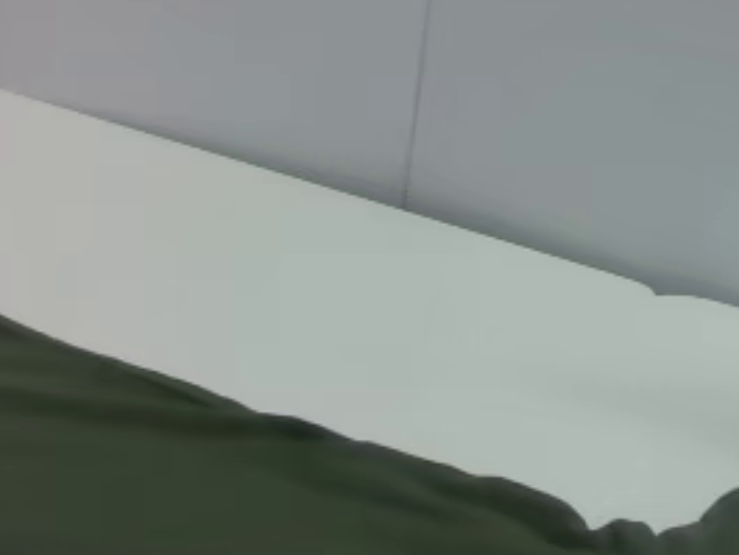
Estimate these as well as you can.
What's the depth of the spot at <458, 151> in this frame?
=> ~102.9 centimetres
Looking at this photo, what's the depth of the spot at <283, 59>?
=> ~109.4 centimetres
how much behind the spot at <71, 467> is the spot at <76, 207>
=> ~34.7 centimetres
what depth is the spot at <363, 235> at
=> ~98.7 centimetres
Say the depth of the spot at <637, 57>.
=> ~94.9 centimetres
distance from camera to the spot at <51, 157>?
=> ~107.2 centimetres
